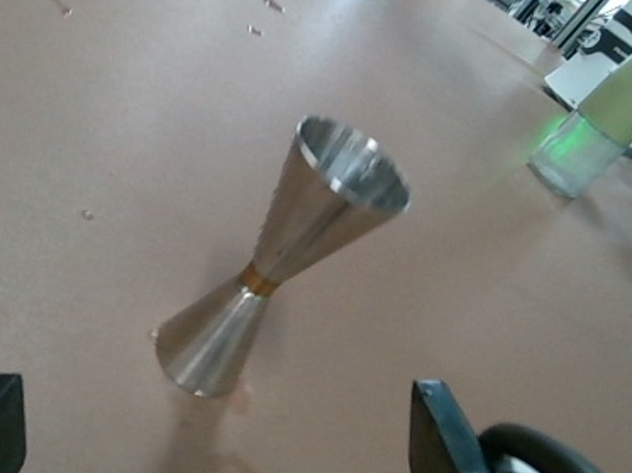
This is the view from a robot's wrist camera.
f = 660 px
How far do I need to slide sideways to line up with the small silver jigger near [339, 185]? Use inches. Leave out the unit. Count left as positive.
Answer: -1.4
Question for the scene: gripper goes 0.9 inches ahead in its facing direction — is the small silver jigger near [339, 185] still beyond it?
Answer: yes
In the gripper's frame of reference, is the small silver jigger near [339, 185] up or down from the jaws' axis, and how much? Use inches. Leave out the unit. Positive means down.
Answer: -2.0
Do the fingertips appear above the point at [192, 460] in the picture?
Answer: yes
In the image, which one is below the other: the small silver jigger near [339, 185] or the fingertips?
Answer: the fingertips
